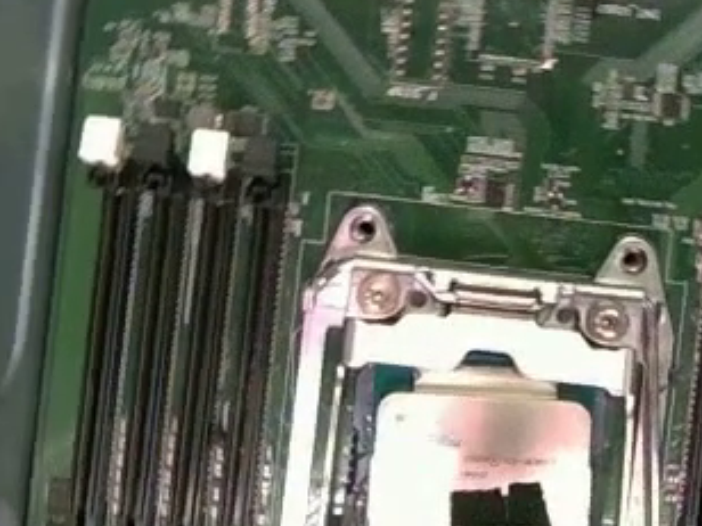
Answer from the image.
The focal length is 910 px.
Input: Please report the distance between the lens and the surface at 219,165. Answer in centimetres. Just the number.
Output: 17.2
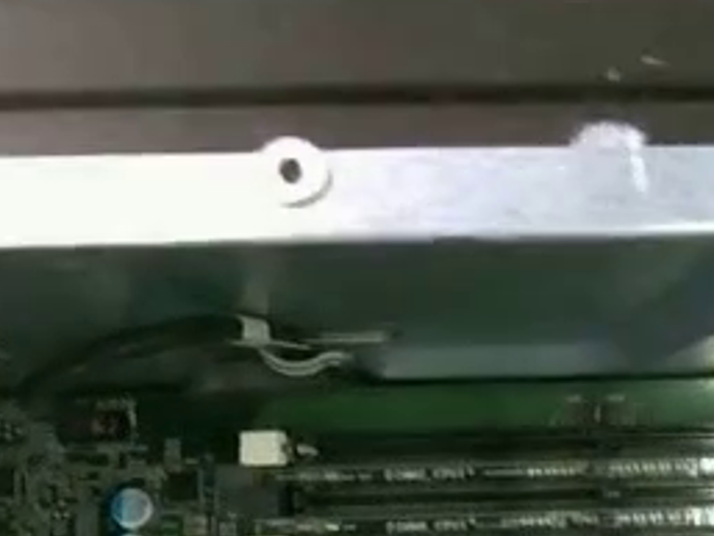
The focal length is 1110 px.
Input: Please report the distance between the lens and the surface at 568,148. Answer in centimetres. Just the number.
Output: 8.1
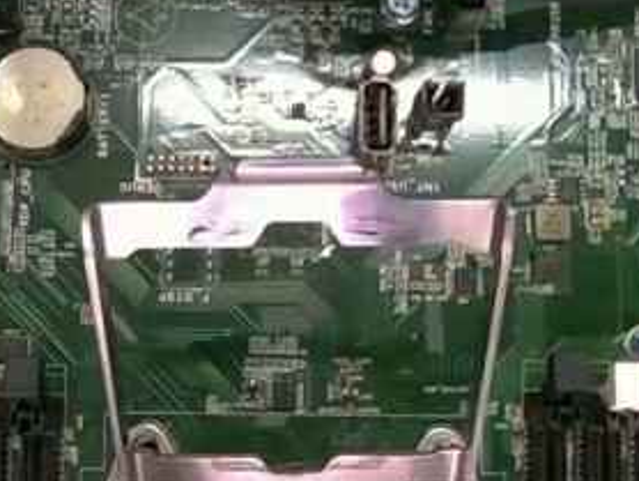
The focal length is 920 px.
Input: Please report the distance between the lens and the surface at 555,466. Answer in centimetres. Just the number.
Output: 16.9
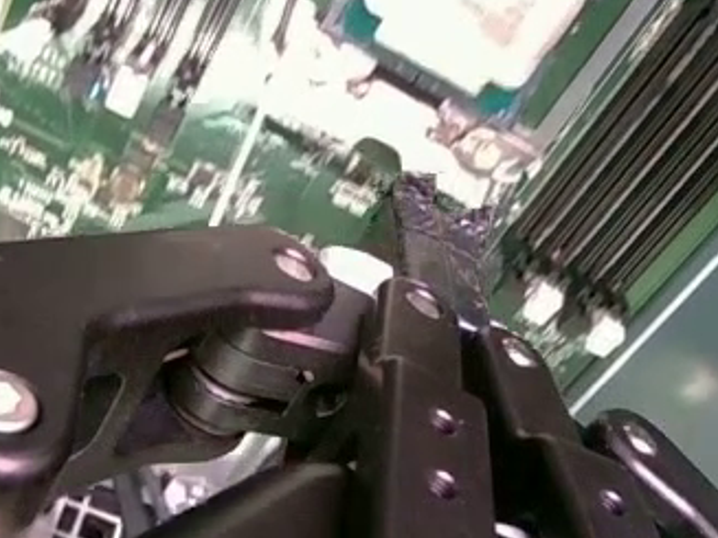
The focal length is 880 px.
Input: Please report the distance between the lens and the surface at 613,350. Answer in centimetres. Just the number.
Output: 25.1
